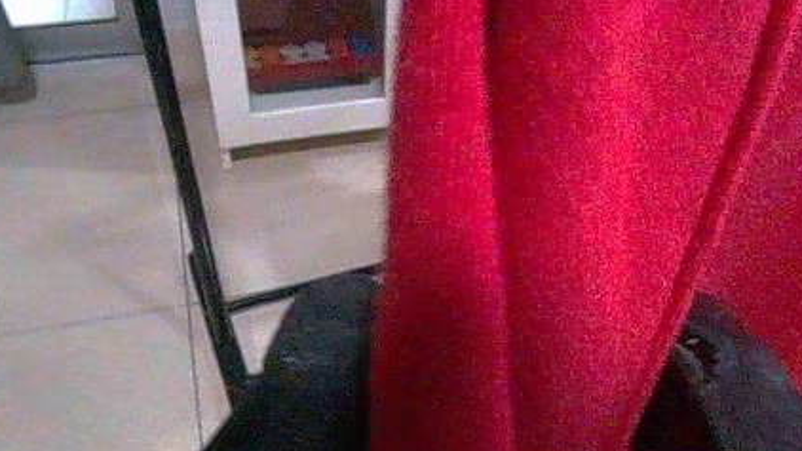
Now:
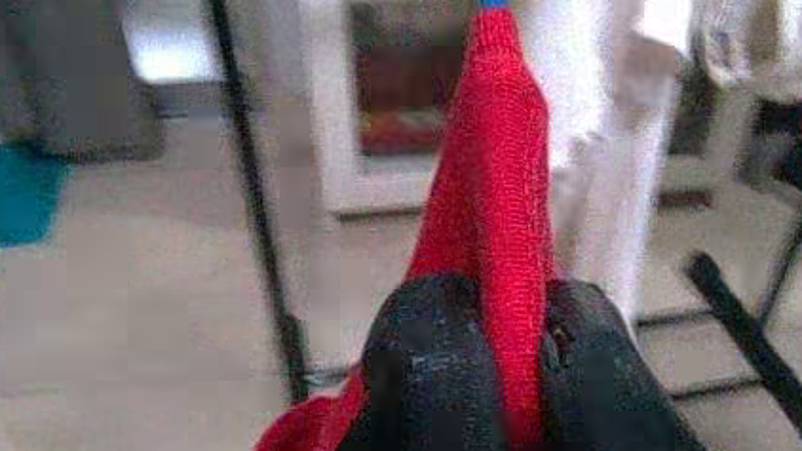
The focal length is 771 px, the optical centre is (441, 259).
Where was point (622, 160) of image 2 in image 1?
hidden
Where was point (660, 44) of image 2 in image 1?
out of view
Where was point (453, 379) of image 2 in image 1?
on the gripper
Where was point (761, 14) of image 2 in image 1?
out of view
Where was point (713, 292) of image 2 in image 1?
hidden
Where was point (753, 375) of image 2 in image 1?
hidden
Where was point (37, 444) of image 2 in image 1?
out of view
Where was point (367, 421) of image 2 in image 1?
on the gripper
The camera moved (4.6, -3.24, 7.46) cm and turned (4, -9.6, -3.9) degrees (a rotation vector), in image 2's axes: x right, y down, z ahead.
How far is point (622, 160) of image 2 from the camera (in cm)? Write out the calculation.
Same point in image 1: hidden, so can't triangulate
Estimated depth: about 69.8 cm
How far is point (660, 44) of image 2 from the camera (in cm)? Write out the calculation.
Same point in image 1: out of view, so can't triangulate
Estimated depth: about 58.1 cm
